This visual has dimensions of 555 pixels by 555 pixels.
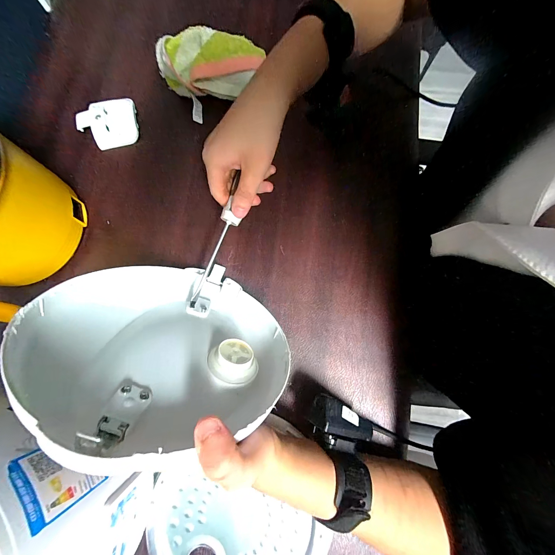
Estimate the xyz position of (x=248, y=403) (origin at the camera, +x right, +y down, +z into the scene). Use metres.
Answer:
(-0.024, 0.105, 0.211)

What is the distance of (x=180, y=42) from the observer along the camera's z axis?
1.175ft

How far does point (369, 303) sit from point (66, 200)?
15.88 inches

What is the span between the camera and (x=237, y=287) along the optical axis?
31.7 centimetres

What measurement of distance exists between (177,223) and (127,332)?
172 millimetres

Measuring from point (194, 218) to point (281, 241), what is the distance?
125mm

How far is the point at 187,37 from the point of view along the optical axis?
1.175ft

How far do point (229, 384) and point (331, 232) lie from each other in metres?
0.233

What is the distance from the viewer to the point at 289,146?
337 mm

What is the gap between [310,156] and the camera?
0.350 meters

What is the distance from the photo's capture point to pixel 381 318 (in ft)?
1.058

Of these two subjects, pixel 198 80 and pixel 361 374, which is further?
pixel 198 80

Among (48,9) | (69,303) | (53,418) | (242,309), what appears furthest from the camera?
(48,9)

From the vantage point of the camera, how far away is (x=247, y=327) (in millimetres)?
291

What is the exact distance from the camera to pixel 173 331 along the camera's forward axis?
0.845 ft

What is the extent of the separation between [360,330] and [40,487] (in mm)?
309

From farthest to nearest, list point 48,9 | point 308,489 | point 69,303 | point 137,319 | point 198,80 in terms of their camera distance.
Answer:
point 48,9, point 198,80, point 137,319, point 69,303, point 308,489

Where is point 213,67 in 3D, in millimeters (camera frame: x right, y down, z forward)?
(-86, -280, 345)

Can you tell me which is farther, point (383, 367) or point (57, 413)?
point (383, 367)

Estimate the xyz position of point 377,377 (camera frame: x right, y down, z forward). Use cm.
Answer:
(12.1, 12.2, 31.1)

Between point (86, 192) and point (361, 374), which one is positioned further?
point (86, 192)

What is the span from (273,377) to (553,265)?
20.6 cm

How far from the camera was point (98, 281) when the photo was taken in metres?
0.248
